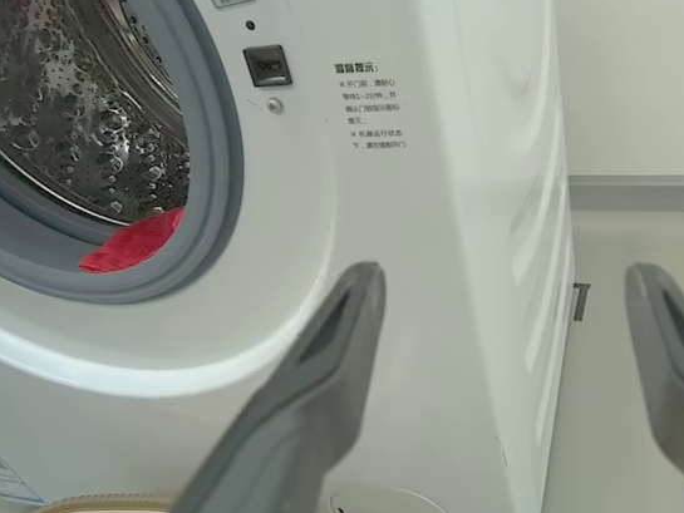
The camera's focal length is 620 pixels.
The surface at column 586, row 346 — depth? About 73.8 cm.
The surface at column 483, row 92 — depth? About 36.6 cm.
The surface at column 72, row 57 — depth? About 52.9 cm.
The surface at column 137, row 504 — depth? About 53.6 cm.
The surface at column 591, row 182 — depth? About 94.5 cm.
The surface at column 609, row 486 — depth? About 56.6 cm.
